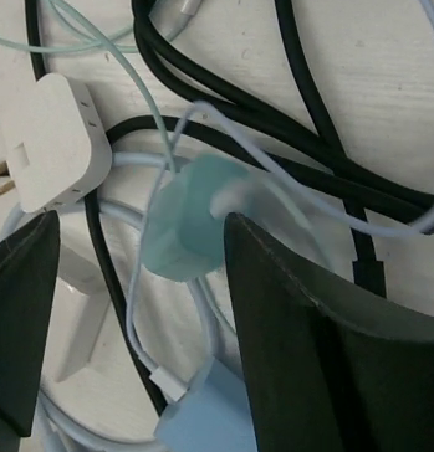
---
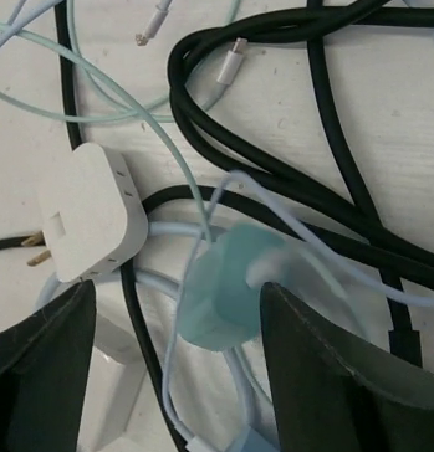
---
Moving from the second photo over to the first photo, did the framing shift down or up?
down

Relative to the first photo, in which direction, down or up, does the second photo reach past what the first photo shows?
up

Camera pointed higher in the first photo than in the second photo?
no

